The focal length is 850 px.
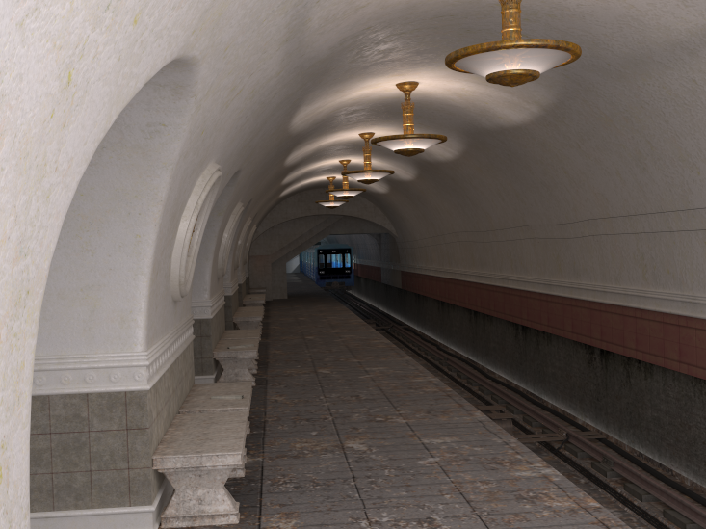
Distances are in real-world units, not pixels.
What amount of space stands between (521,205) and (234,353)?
19.8 ft

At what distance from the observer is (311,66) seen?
316 inches

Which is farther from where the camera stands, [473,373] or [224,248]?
[473,373]

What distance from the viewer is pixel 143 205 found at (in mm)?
5514

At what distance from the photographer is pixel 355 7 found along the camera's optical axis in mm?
6630

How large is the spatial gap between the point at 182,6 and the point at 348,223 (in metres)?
29.5

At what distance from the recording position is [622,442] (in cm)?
1184

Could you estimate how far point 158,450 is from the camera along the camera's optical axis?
19.6 ft

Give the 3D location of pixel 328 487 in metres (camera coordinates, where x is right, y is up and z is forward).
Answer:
(-0.19, -1.76, 6.72)

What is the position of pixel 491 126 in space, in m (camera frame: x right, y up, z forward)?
(2.08, 2.06, 12.82)

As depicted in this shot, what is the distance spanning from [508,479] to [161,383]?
2.82 meters

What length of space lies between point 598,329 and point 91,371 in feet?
28.4

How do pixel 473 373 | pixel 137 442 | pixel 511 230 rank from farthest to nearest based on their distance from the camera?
pixel 473 373
pixel 511 230
pixel 137 442

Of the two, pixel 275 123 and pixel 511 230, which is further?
pixel 511 230

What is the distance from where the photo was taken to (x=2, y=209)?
239cm

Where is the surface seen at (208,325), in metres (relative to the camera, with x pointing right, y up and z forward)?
(-1.98, -0.83, 11.70)

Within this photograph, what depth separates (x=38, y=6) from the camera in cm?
212

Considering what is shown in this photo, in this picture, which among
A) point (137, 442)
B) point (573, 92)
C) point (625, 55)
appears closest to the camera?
point (137, 442)

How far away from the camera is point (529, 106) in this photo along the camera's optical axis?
11.0 meters

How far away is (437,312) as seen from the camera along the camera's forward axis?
995 inches

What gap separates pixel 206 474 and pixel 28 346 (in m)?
3.20

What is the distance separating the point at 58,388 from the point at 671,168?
22.1ft

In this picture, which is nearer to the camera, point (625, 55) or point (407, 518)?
point (407, 518)
